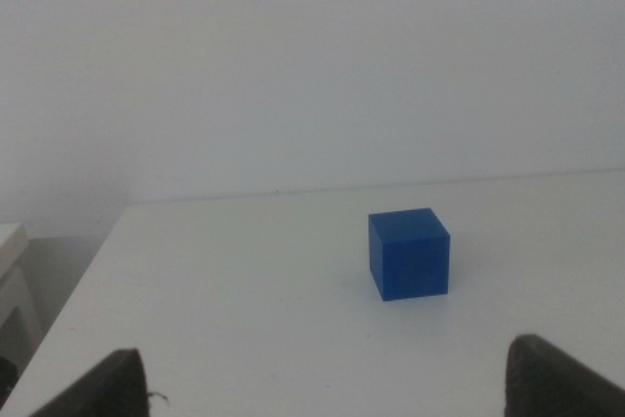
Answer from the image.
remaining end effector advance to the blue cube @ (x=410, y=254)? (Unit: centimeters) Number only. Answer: 28.9
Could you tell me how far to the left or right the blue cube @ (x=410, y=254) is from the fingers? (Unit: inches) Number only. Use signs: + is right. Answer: +2.6
